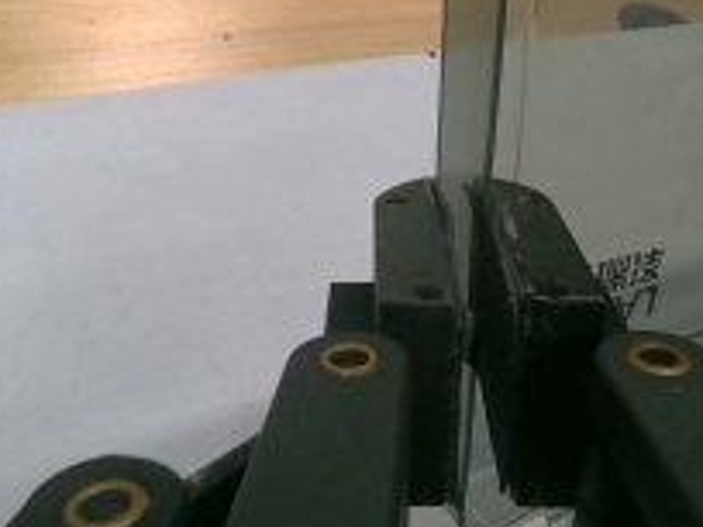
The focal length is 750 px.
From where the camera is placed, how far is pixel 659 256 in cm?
16.6

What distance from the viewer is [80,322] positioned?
170 millimetres

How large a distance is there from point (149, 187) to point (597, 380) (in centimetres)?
15.0

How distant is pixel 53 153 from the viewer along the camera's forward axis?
19.8 centimetres

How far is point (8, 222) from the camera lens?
18.2 centimetres

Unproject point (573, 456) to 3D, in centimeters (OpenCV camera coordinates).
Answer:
(2.4, 2.1, 8.1)

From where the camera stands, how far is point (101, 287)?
0.177 m

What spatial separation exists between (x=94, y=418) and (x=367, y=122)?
0.120m

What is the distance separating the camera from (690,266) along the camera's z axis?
173mm

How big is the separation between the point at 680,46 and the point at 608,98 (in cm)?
2.0

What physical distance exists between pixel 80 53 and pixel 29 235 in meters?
0.099

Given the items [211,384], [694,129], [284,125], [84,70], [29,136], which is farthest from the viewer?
[84,70]

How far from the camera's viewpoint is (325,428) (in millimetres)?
65

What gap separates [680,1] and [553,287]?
2.81 inches

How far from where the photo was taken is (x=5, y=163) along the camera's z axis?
0.192 meters

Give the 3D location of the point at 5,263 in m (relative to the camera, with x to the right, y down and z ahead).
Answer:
(-0.079, 0.000, 0.175)

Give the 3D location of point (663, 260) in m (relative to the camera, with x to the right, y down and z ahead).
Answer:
(0.071, -0.001, 0.167)

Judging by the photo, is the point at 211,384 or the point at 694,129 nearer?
the point at 694,129

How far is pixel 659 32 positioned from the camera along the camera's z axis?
0.123 m

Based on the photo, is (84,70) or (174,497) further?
(84,70)

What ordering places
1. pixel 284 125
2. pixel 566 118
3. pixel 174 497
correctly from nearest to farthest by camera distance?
1. pixel 174 497
2. pixel 566 118
3. pixel 284 125

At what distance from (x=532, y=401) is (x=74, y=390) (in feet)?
0.373
